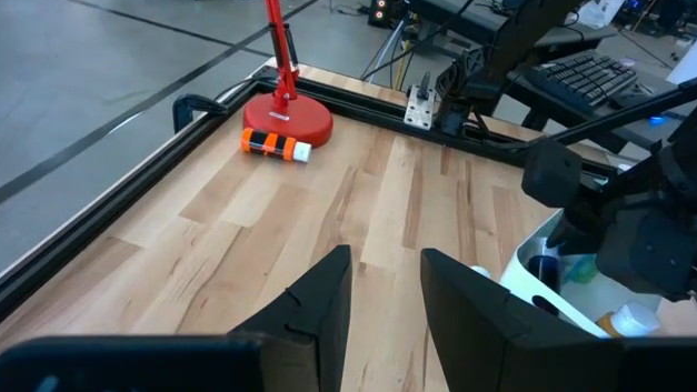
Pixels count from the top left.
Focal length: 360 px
true distance the surface at x=648, y=112 to the surface at x=227, y=204 (cm): 64.0
sensor-to-surface at x=452, y=358 distance (cm): 8.1
foreground pick, the surface at x=227, y=204 vs the surface at x=10, y=239: surface at x=227, y=204
the surface at x=217, y=289-the surface at x=648, y=112 closer to camera: surface at x=217, y=289
the surface at x=520, y=37/the surface at x=569, y=23 farther from lens: surface at x=569, y=23
est. distance the surface at x=452, y=358 to the surface at x=10, y=239 (cm): 171.6
distance the surface at x=569, y=23 to the surface at x=520, y=37 (cm): 70.5
